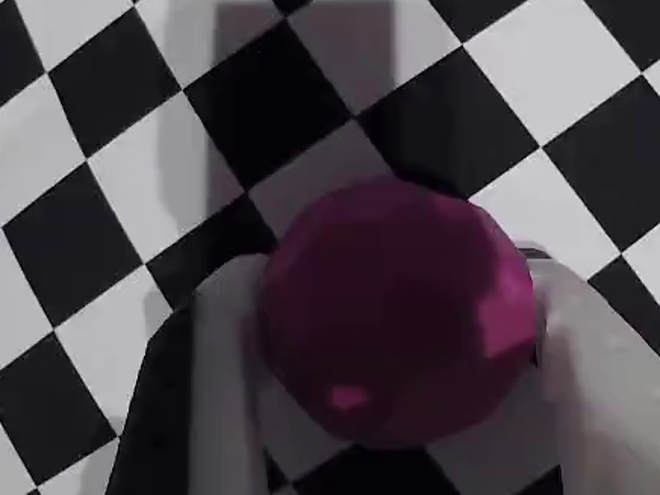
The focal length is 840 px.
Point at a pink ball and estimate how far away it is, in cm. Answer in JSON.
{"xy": [397, 312], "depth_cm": 10.0}
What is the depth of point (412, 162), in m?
0.125
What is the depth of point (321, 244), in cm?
10.6
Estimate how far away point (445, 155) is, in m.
0.126
